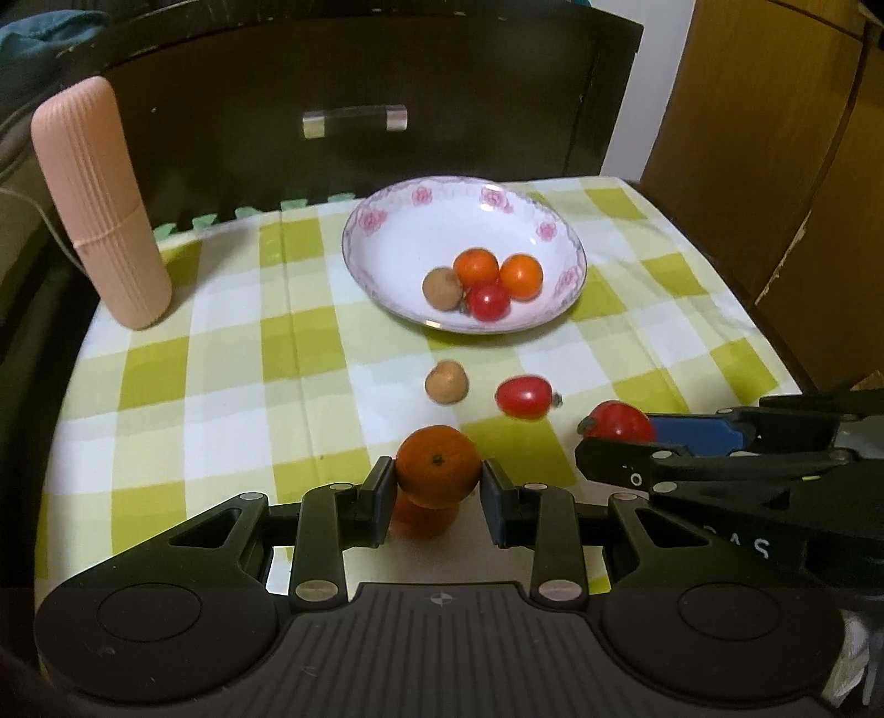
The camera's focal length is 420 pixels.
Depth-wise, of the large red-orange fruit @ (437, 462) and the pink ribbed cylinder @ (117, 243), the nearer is the large red-orange fruit.
